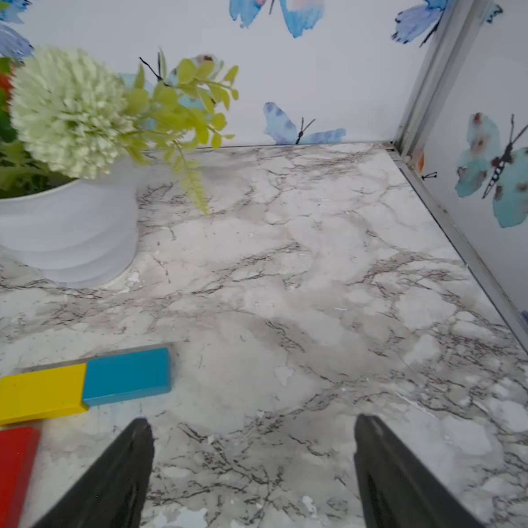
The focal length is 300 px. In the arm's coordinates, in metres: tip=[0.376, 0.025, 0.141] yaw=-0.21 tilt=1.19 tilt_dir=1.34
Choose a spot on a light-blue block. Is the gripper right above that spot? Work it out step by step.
Light-blue block: at (130, 376)
Where the gripper would land: (241, 496)
Offset right in the image: about -0.084 m
Offset up in the image: about 0.066 m
Image right, in the arm's axes = (cos(yaw), sin(yaw)) = (cos(-0.21), sin(-0.21)) = (0.978, -0.208)
Image up, in the arm's axes = (-sin(yaw), cos(yaw)) = (0.208, 0.978)
Move = offset right * image right + offset up * image up = -0.084 * (0.978, -0.208) + 0.066 * (0.208, 0.978) = (-0.068, 0.082) m
New position = tip + move = (0.376, 0.025) + (-0.068, 0.082) = (0.308, 0.107) m
Distance to move = sqrt((-0.068)^2 + 0.082^2) = 0.107 m
Lined up (within 0.02 m)? 0.107 >= 0.02, so no
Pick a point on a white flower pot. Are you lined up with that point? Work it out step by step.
White flower pot: at (68, 231)
Where the gripper would land: (241, 496)
Offset right in the image: about -0.129 m
Offset up in the image: about 0.134 m
Image right, in the arm's axes = (cos(yaw), sin(yaw)) = (cos(-0.21), sin(-0.21)) = (0.978, -0.208)
Image up, in the arm's axes = (-sin(yaw), cos(yaw)) = (0.208, 0.978)
Move = offset right * image right + offset up * image up = -0.129 * (0.978, -0.208) + 0.134 * (0.208, 0.978) = (-0.098, 0.158) m
New position = tip + move = (0.376, 0.025) + (-0.098, 0.158) = (0.278, 0.183) m
Distance to move = sqrt((-0.098)^2 + 0.158^2) = 0.186 m
Lined up (within 0.02 m)? 0.186 >= 0.02, so no
